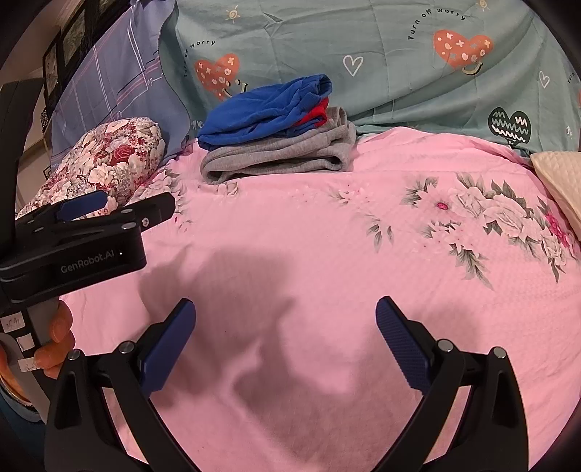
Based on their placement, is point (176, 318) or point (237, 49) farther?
point (237, 49)

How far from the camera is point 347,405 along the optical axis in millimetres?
110

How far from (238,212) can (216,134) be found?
138mm

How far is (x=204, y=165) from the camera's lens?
33.5 centimetres

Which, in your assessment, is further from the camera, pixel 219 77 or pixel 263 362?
pixel 219 77

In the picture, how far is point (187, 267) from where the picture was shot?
9.40 inches

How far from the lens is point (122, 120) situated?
45.6cm

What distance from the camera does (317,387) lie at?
124 mm

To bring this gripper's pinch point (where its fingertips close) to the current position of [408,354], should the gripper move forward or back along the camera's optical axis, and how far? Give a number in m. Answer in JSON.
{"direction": "back", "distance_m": 0.057}

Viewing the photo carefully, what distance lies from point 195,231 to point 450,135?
490 millimetres

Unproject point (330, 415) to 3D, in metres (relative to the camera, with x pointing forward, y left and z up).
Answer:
(0.107, -0.027, -0.114)

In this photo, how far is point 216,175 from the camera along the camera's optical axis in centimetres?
35.7

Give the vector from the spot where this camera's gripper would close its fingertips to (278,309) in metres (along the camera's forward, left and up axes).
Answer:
(0.051, 0.009, -0.025)

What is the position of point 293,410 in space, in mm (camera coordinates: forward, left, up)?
(114, -4, -114)

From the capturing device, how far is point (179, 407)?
11.7 centimetres

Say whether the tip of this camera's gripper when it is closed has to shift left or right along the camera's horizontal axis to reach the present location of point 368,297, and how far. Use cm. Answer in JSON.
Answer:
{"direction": "right", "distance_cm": 6.5}

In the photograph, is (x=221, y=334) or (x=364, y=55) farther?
(x=364, y=55)

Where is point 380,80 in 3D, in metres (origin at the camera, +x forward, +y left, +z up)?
(0.343, -0.186, 0.317)

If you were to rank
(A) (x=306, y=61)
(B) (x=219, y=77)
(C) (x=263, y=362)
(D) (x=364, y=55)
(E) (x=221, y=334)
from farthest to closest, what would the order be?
(B) (x=219, y=77) → (A) (x=306, y=61) → (D) (x=364, y=55) → (E) (x=221, y=334) → (C) (x=263, y=362)

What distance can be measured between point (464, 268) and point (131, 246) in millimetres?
250

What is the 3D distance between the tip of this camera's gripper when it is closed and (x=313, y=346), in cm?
5.2

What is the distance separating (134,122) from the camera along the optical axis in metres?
0.454

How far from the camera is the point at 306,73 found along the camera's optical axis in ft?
1.271

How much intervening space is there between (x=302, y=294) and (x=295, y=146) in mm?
200

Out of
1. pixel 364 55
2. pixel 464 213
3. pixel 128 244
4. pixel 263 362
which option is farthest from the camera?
pixel 364 55

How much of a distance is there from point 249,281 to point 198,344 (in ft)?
0.255

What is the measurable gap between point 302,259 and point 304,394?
0.127 m
